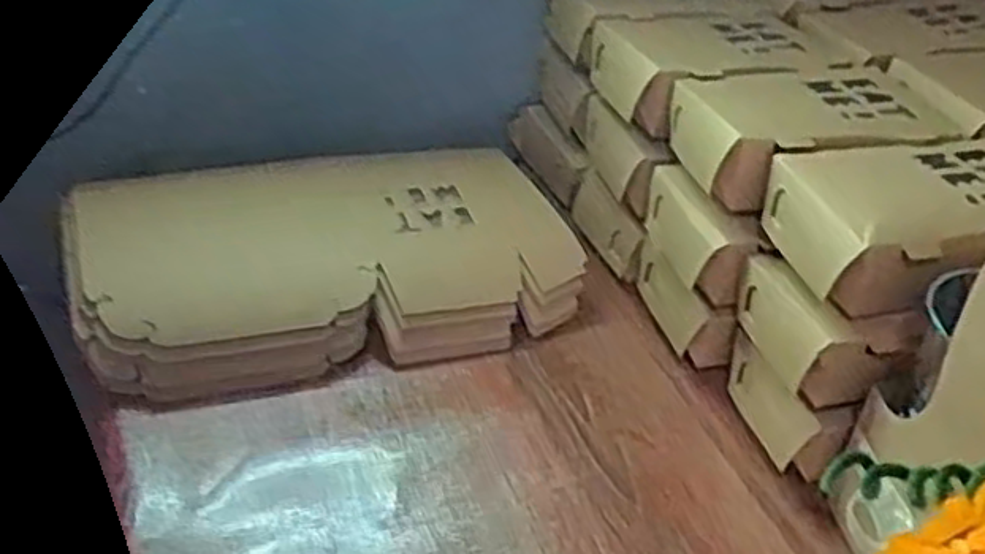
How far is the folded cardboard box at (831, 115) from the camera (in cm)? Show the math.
Edge pixels: (670, 147), (959, 129)
Real span ≈ 17.5 cm
Span in pixels = sqrt((959 - 670)^2 + (147 - 129)^2) = 290 px
Focal length ≈ 1040 px
Distance from the camera = focal length * real span / span in pixels = 1040 * 17.5 / 290 = 62.8 cm
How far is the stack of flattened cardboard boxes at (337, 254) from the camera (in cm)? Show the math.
Edge pixels: (69, 298), (580, 242)
Real span ≈ 33.0 cm
Span in pixels = sqrt((580 - 69)^2 + (298 - 242)^2) = 514 px
Distance from the camera = focal length * real span / span in pixels = 1040 * 33.0 / 514 = 66.8 cm
